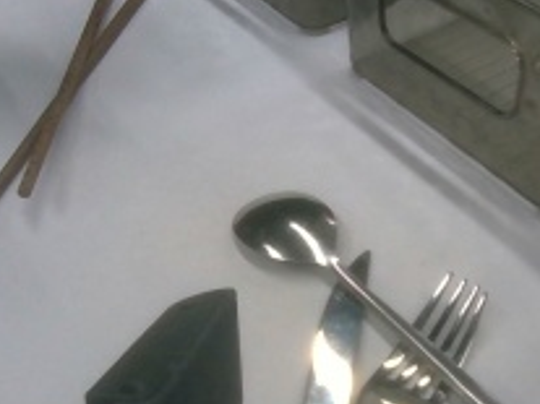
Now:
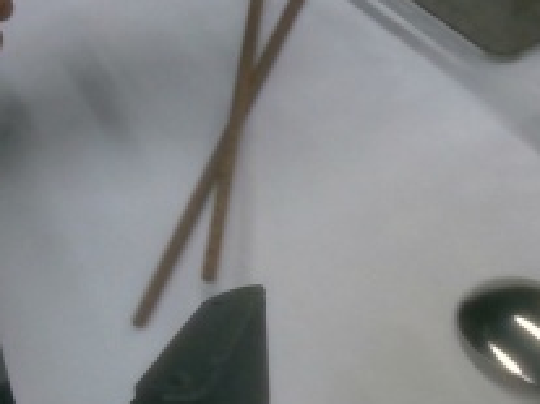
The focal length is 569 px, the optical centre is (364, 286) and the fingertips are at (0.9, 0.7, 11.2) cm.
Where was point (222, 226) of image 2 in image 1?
[44, 157]
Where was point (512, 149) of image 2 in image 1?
[306, 100]
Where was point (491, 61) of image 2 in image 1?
[304, 34]
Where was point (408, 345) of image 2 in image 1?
[192, 242]
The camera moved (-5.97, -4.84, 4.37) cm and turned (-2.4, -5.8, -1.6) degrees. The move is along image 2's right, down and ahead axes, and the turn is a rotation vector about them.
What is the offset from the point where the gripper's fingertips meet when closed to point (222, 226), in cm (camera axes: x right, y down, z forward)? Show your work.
Same point in image 1: (44, 157)
Lens distortion: small
With the camera's turn undone = (44, 157) rotated by (2.4, 5.8, 1.6) degrees = (117, 131)
Shift in x = 117 − 222 = -105 px
Pixels from centre = 117 − 364 = -247 px
Depth = (focal length × move right − pixels from centre × move ahead) ÷ shift = (569 × (-5.97) − (-247) × 4.37) ÷ (-105) = (-3396.93 − (-1079.39)) ÷ (-105) = -2317.54 ÷ (-105) = 22.1 cm
Right of the camera = (x − centre x) × depth ÷ focal length = (222 − 364) × 22.1 ÷ 569 = -5.5 cm
Down from the camera = (y − centre y) × depth ÷ focal length = (226 − 286) × 22.1 ÷ 569 = -2.3 cm
From the fingertips = (right, down, depth) − fingertips = (-5.5, -2.3, 22.1) − (0.9, 0.7, 11.2) = (-6.4, -3.0, 10.9) cm
If I closed now, would that point be between the fingertips? no
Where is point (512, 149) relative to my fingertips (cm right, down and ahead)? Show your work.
Same point in image 1: (306, 100)
Lens distortion: small
With the camera's turn undone = (306, 100) rotated by (2.4, 5.8, 1.6) degrees = (369, 73)
Shift in x = 369 − 512 = -143 px
Pixels from centre = 369 − 364 = 5 px
Depth = (focal length × move right − pixels from centre × move ahead) ÷ shift = (569 × (-5.97) − 5 × 4.37) ÷ (-143) = (-3396.93 − 21.85) ÷ (-143) = -3418.78 ÷ (-143) = 23.9 cm
Right of the camera = (x − centre x) × depth ÷ focal length = (512 − 364) × 23.9 ÷ 569 = 6.2 cm
Down from the camera = (y − centre y) × depth ÷ focal length = (149 − 286) × 23.9 ÷ 569 = -5.8 cm
From the fingertips = (right, down, depth) − fingertips = (6.2, -5.8, 23.9) − (0.9, 0.7, 11.2) = (5.3, -6.5, 12.7) cm
If I closed now, would that point be between the fingertips? no
